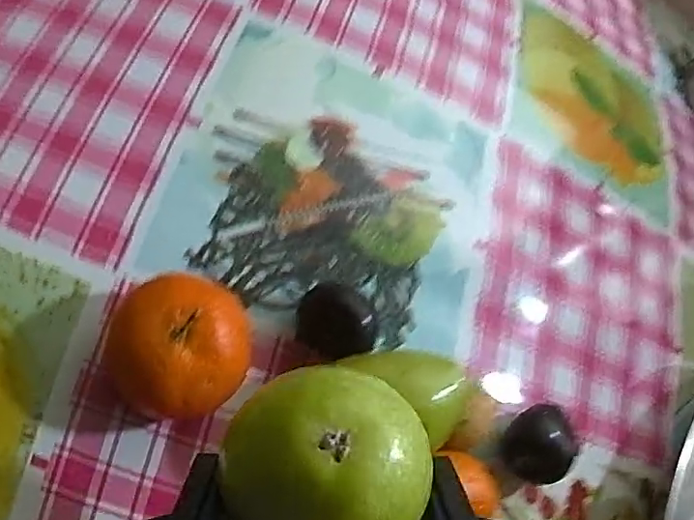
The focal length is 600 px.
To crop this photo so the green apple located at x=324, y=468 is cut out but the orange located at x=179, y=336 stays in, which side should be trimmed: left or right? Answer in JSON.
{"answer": "right"}
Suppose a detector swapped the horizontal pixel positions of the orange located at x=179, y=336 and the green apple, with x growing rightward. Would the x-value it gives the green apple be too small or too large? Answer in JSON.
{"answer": "too small"}
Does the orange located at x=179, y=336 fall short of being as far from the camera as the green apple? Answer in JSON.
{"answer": "no"}
